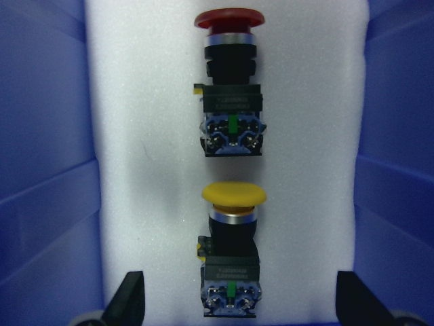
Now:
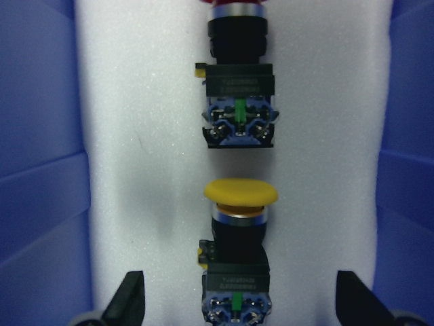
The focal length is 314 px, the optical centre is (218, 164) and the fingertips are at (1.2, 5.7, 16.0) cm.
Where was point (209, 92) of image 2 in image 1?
[205, 109]
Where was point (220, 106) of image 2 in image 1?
[215, 121]
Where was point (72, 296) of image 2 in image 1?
[83, 289]
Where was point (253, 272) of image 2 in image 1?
[245, 264]
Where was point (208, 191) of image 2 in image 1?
[205, 193]
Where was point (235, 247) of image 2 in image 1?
[229, 242]
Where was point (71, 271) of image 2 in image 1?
[85, 265]
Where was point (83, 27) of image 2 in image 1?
[93, 49]
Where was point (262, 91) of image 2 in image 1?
[252, 107]
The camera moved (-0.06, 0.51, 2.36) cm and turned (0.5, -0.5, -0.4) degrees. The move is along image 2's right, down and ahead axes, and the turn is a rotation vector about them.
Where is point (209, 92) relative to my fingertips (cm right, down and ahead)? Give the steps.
In image 1: (205, 109)
Lens distortion: small
With the camera's turn undone = (205, 109) rotated by (-0.5, 0.5, 0.4) degrees = (208, 112)
Parallax in y = 112 - 92 = 20 px
Pixels from centre = 112 - 164 = -52 px
Depth = (focal length × move down - pixels from centre × move ahead) / parallax = (314 × 0.51 - (-52) × 2.36) / 20 = (160.14 - (-122.72)) / 20 = 282.86 / 20 = 14.1 cm
Right of the camera = (x - centre x) × depth / focal length = (209 - 218) × 14.1 / 314 = -0.4 cm
Down from the camera = (y - centre y) × depth / focal length = (92 - 164) × 14.1 / 314 = -3.2 cm
Offset = (right, down, depth) - fingertips = (-0.4, -3.2, 14.1) - (1.2, 5.7, 16.0) = (-1.6, -8.9, -1.9) cm
Between the fingers? no
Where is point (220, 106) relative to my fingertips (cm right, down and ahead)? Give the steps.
In image 1: (215, 121)
Lens distortion: small
With the camera's turn undone = (215, 121) rotated by (-0.5, 0.5, 0.4) degrees = (218, 124)
Parallax in y = 124 - 106 = 18 px
Pixels from centre = 124 - 164 = -40 px
Depth = (focal length × move down - pixels from centre × move ahead) / parallax = (314 × 0.51 - (-40) × 2.36) / 18 = (160.14 - (-94.4)) / 18 = 254.54 / 18 = 14.1 cm
Right of the camera = (x - centre x) × depth / focal length = (220 - 218) × 14.1 / 314 = 0.1 cm
Down from the camera = (y - centre y) × depth / focal length = (106 - 164) × 14.1 / 314 = -2.6 cm
Offset = (right, down, depth) - fingertips = (0.1, -2.6, 14.1) - (1.2, 5.7, 16.0) = (-1.1, -8.3, -1.9) cm
Between the fingers? no
